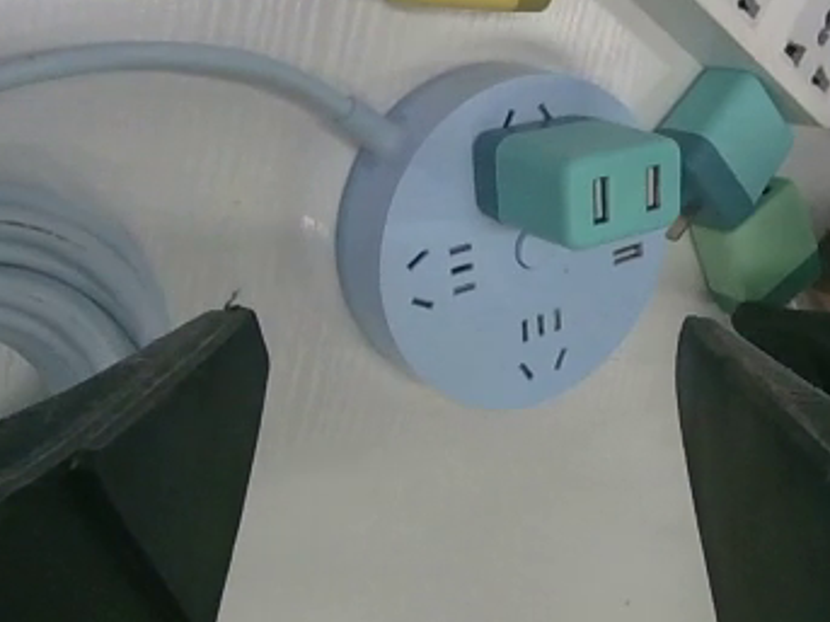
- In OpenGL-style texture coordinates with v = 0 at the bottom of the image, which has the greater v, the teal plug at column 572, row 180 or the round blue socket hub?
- The teal plug.
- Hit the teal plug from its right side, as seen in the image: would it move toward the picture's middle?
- Yes.
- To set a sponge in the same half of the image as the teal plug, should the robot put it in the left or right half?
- Right.
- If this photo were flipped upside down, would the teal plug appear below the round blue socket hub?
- Yes.
